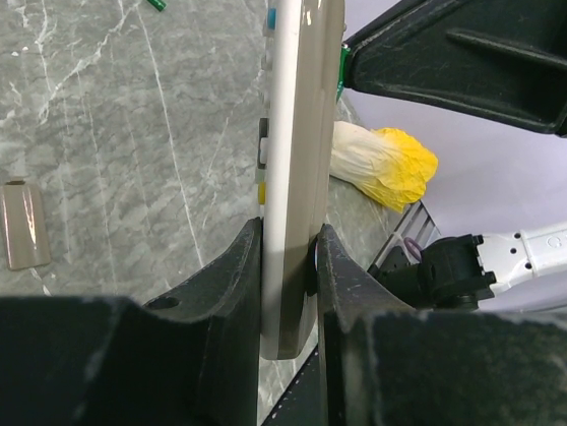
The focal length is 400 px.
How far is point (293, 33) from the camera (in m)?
0.11
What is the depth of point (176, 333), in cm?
4.8
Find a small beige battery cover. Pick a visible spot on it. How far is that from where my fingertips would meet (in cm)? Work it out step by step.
Where the fingertips would meet: pixel (295, 232), depth ≈ 14.9 cm
Small beige battery cover: pixel (18, 196), depth ≈ 26.1 cm
Ahead = object depth − fingertip depth = 26.1 − 14.9 = 11.2 cm
Right of the fingertips ≈ -18.9 cm
Down from the fingertips ≈ -1.0 cm
Total distance = √(ahead² + right² + down²) = √(11.2² + (-18.9)² + (-1.0)²) = 22.0 cm
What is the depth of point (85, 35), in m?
0.36
